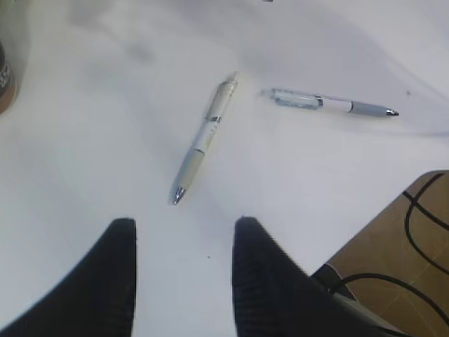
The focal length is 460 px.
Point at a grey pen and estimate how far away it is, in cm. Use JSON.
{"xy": [225, 90], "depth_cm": 45.2}
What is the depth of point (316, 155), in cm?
45.8
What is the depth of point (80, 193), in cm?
40.4
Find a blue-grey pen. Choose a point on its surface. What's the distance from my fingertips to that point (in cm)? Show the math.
Where the fingertips would meet: at (186, 251), depth ≈ 12.0 cm
Blue-grey pen: at (287, 98), depth ≈ 46.7 cm
Forward = object depth - fingertip depth = 46.7 - 12.0 = 34.7 cm
Right of the fingertips ≈ 11.0 cm
Down from the fingertips ≈ -6.4 cm
Straight-line distance = sqrt(forward^2 + right^2 + down^2) = sqrt(34.7^2 + 11.0^2 + (-6.4)^2) = 37.0 cm
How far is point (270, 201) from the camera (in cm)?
43.5
